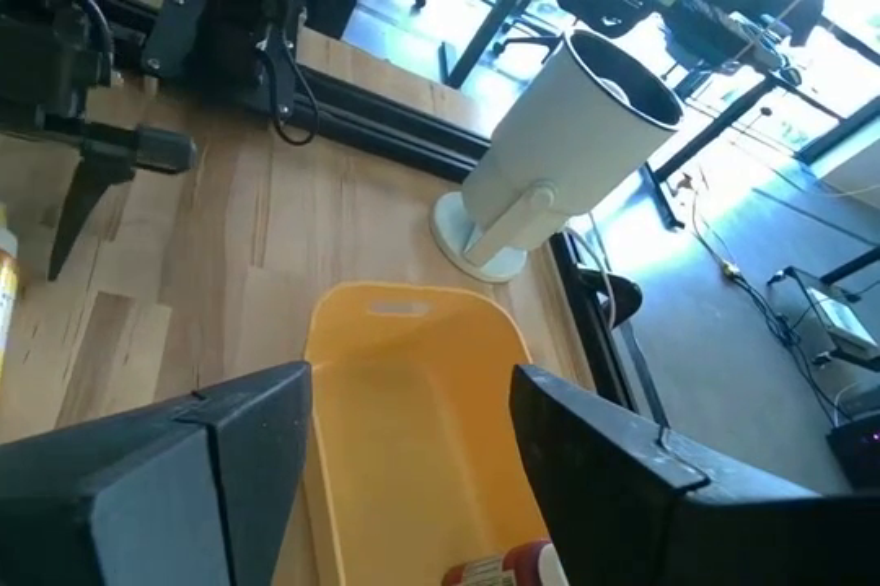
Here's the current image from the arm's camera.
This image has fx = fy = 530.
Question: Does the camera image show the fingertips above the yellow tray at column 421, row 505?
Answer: yes

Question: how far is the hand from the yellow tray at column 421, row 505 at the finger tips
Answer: approx. 25.0 cm

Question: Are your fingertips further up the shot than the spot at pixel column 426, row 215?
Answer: no

